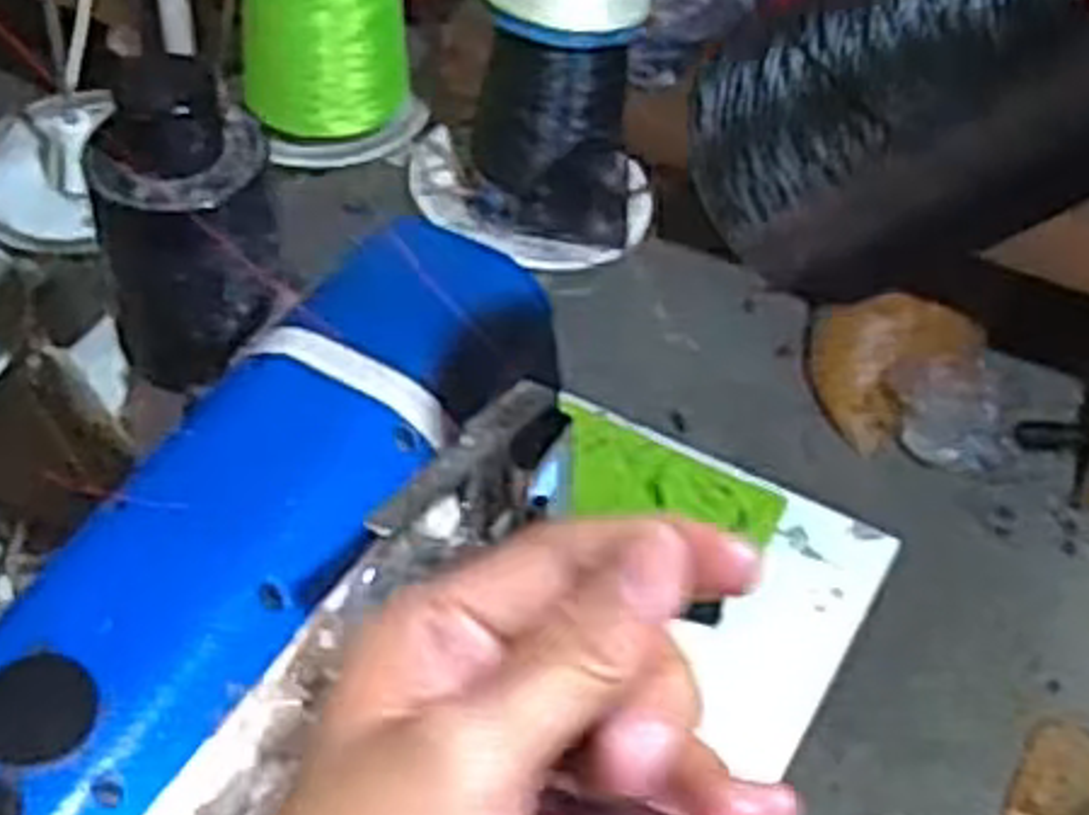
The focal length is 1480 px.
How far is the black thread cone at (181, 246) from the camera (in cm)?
59.3
